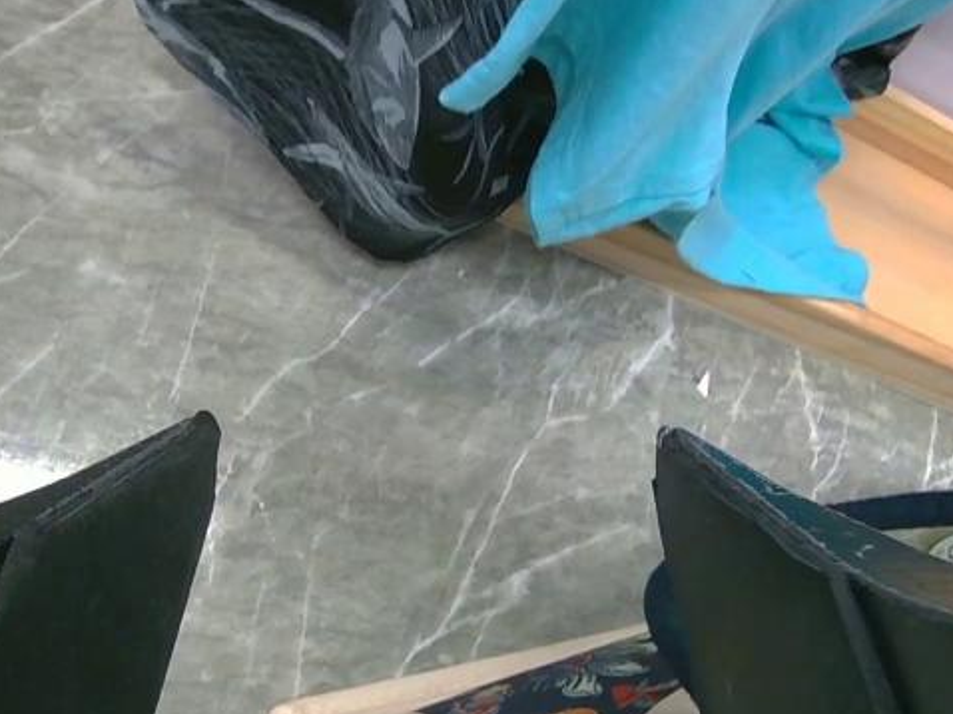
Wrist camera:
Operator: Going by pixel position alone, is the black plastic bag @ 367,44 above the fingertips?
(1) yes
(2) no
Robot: 1
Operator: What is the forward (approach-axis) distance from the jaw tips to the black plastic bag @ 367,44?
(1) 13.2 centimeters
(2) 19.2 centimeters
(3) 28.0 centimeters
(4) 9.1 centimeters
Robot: 2
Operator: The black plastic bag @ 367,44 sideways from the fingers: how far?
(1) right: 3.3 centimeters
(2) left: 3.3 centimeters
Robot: 2
